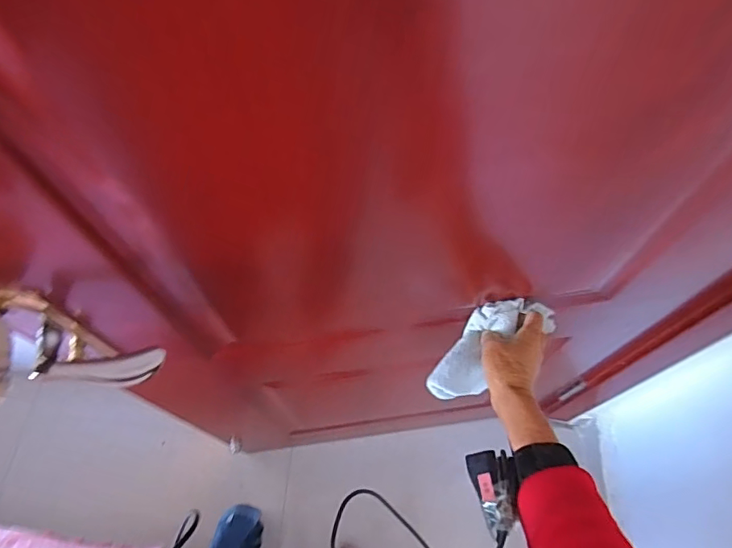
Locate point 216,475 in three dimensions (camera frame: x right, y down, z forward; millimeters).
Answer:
(-412, 555, 1306)

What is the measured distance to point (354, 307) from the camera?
121.7cm

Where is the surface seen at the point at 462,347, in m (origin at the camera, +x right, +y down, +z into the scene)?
(0.114, 0.088, 0.588)

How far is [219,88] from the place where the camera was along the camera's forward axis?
877 mm

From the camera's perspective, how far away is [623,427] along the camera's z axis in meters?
1.16

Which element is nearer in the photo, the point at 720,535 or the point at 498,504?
the point at 498,504

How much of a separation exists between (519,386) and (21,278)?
0.48 metres

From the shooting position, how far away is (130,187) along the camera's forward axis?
90.2cm

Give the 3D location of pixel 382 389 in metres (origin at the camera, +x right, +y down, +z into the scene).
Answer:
(0.038, 0.287, 1.212)

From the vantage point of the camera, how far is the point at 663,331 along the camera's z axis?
2.636ft

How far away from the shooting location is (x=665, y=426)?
1011mm

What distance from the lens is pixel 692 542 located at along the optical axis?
91.2 centimetres

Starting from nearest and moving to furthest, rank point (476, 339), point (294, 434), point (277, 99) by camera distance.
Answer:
point (476, 339) → point (277, 99) → point (294, 434)

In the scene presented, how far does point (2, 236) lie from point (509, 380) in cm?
50.5

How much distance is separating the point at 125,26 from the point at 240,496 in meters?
1.12

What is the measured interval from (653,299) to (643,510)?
1.465 feet

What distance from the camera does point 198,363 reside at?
110.5 centimetres

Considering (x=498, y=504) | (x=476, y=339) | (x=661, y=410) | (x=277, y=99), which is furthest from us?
(x=661, y=410)

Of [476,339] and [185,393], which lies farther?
[185,393]

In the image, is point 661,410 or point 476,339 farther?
point 661,410

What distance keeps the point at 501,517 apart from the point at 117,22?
0.81 metres

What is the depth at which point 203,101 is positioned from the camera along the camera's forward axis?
888mm

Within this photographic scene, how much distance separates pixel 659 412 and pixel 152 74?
117.2 centimetres
